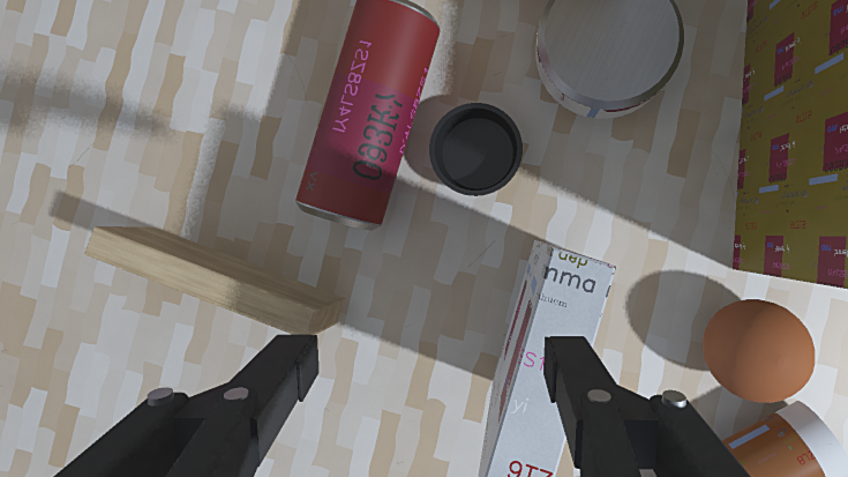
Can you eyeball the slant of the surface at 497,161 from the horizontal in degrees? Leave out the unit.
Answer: 0
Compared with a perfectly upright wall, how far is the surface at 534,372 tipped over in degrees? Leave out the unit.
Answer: 90
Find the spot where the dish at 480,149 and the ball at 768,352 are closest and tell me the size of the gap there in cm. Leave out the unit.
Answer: 14.2
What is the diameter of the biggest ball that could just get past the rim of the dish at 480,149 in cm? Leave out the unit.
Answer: 5.1
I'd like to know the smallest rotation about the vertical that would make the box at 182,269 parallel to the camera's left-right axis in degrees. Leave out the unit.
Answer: 20
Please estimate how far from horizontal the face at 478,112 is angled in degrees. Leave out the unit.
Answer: 78
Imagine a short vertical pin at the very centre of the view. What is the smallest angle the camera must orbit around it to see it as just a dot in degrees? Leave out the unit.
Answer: 10
